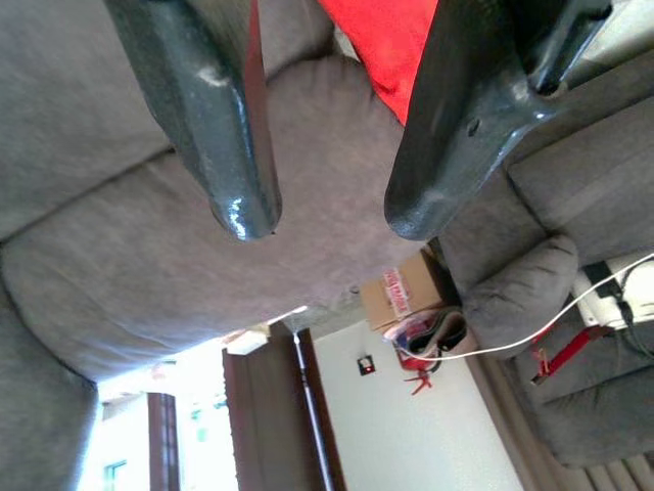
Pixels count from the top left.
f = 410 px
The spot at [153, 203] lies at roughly 0.44 meters from the camera.
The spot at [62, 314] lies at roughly 0.52 meters from the camera.
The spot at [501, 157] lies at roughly 0.07 meters from the camera.
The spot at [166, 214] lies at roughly 0.44 meters from the camera.
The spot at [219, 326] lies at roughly 0.55 meters from the camera.
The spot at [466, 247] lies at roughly 0.99 meters from the camera.
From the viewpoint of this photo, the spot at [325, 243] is 0.44 meters away.
